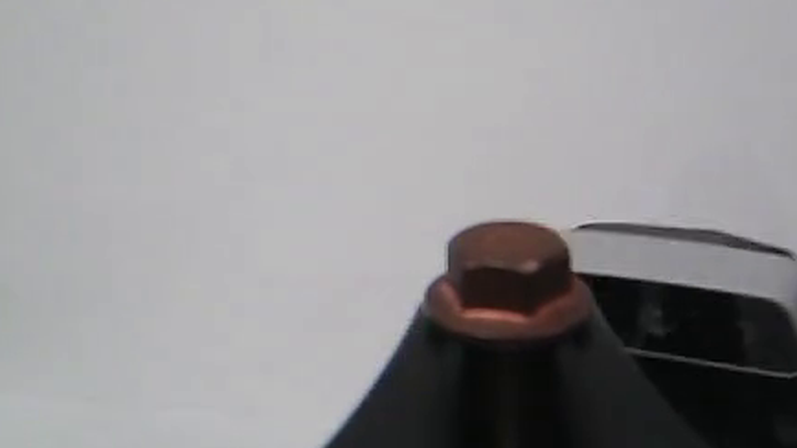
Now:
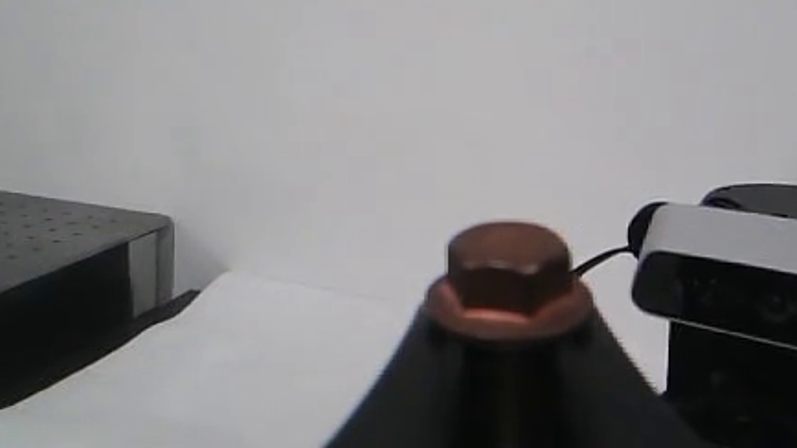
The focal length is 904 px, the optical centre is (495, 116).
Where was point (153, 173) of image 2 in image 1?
out of view
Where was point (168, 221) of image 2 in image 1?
out of view
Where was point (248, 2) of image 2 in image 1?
out of view
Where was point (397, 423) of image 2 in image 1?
on the gripper
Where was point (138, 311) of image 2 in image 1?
out of view
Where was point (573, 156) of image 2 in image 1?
[316, 238]
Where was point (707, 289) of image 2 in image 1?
moved
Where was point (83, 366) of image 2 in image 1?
out of view
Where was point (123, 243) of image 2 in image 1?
out of view
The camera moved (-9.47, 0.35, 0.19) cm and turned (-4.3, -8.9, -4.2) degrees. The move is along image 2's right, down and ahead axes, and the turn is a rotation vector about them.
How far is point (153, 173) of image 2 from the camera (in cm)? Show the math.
Match in image 1: out of view, so can't triangulate
Depth by eye: about 80.4 cm
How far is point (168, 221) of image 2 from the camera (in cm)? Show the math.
Match in image 1: out of view, so can't triangulate
Depth by eye: about 80.3 cm
